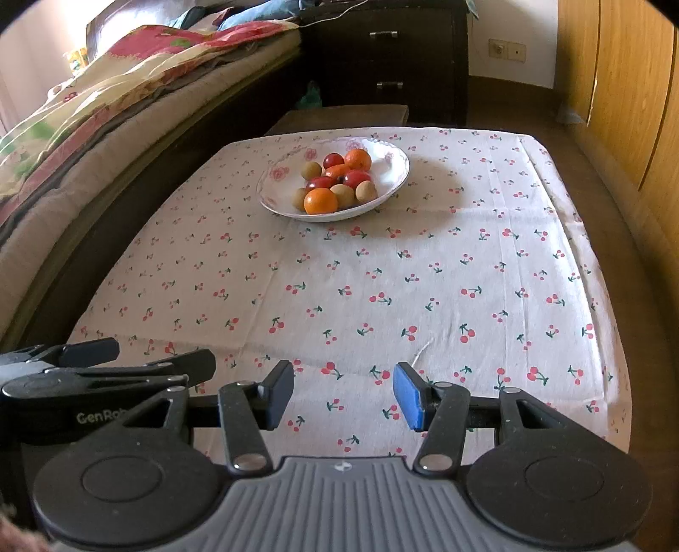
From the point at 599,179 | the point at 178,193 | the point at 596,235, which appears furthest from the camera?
the point at 599,179

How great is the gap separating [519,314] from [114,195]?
0.56m

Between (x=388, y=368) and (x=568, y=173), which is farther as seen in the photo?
(x=568, y=173)

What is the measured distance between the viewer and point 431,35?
73.8 cm

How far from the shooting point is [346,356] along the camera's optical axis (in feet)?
0.81

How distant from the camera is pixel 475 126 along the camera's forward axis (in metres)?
0.99

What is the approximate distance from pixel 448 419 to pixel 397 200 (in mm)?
315

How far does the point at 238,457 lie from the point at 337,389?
6.96 inches

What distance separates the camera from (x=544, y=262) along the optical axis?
0.26 meters

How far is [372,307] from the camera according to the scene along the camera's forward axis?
0.27 m

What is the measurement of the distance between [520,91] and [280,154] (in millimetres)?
1269

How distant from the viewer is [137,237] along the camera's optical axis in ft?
1.30

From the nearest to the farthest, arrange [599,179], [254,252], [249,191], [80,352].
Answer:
[80,352] → [254,252] → [249,191] → [599,179]

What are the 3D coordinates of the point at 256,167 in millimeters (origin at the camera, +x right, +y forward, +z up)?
(-141, 468, 204)

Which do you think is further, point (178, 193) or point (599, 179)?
point (599, 179)

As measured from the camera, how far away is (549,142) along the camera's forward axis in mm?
903

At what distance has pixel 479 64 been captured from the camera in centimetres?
103.9

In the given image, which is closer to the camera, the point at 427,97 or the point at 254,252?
the point at 254,252

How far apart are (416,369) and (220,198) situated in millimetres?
358

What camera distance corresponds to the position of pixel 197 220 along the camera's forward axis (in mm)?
395

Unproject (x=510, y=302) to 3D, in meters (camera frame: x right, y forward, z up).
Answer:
(0.144, 0.247, -0.007)

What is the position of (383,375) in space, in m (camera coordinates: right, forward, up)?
(0.030, 0.231, -0.061)

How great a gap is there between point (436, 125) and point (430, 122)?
0.084 ft
